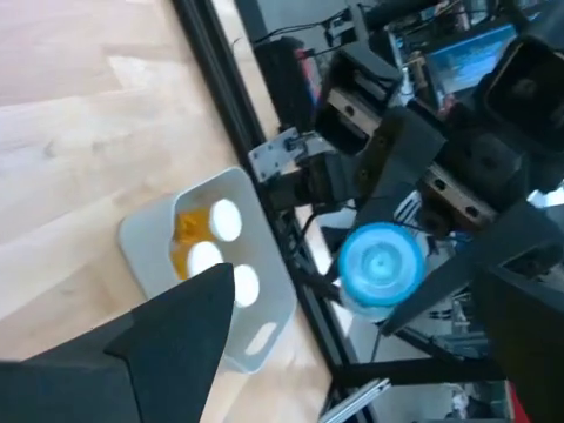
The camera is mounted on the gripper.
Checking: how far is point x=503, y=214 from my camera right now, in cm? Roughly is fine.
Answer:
15 centimetres
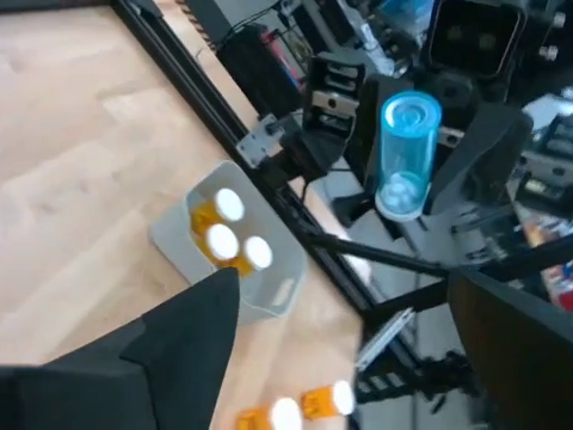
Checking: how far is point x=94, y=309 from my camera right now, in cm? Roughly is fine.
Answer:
39 centimetres
